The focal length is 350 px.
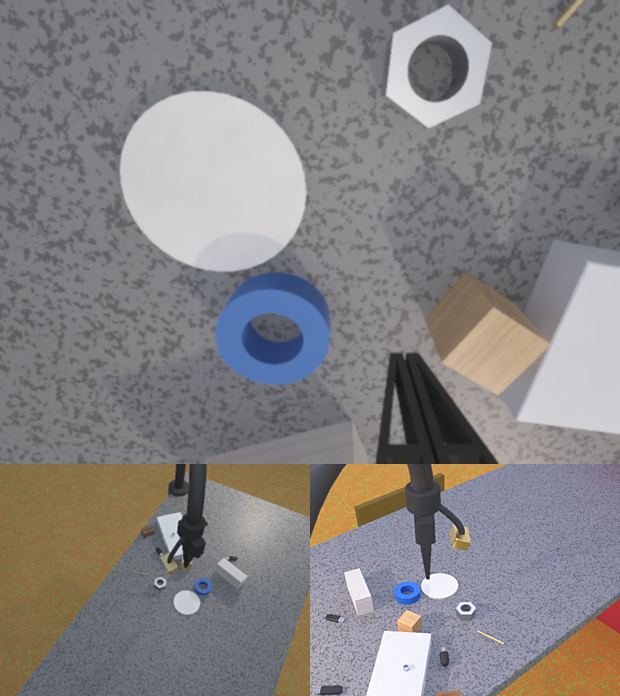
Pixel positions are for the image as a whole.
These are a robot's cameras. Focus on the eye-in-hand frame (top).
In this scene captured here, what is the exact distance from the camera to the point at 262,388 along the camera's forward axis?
0.220 m

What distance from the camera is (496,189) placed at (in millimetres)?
166

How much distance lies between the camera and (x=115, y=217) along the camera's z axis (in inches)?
7.42

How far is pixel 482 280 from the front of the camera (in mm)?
184

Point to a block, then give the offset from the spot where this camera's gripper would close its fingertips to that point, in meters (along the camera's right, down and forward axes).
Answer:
(483, 334), offset (0.055, 0.012, 0.062)

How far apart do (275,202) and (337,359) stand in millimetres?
102

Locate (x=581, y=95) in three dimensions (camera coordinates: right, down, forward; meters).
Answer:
(0.126, -0.063, 0.149)

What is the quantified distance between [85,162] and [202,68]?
2.89 inches

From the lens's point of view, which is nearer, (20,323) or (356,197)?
(356,197)

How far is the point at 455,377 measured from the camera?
0.679 feet

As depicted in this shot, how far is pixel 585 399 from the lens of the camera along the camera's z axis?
0.561 ft

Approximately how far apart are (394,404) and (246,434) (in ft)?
0.324

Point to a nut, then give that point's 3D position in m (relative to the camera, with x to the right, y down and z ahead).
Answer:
[461, 56], at (0.062, -0.072, 0.136)

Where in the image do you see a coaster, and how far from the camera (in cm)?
[214, 180], 17.3 cm

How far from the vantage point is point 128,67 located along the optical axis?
0.163m

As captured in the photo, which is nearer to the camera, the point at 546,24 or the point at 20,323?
the point at 546,24

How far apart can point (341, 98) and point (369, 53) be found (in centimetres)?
2.2

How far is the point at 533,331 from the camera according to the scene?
15.3 centimetres

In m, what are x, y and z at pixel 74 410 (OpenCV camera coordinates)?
(-0.146, 0.112, 0.236)
